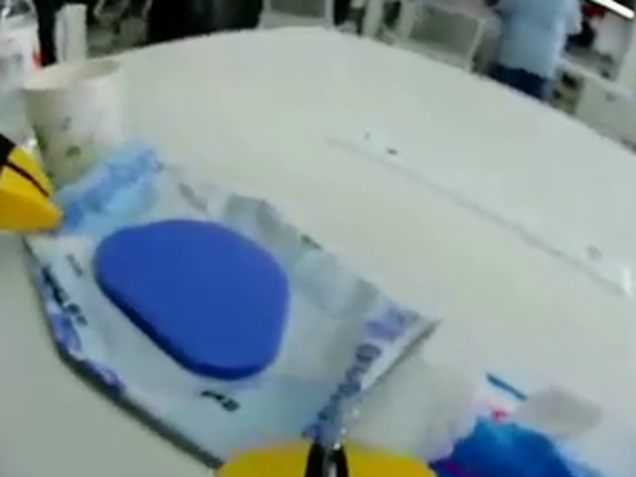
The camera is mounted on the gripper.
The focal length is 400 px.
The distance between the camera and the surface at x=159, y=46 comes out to 61.6 centimetres.
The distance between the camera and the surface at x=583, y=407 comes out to 9.3 centimetres.
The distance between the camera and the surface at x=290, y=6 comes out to 220.5 centimetres.
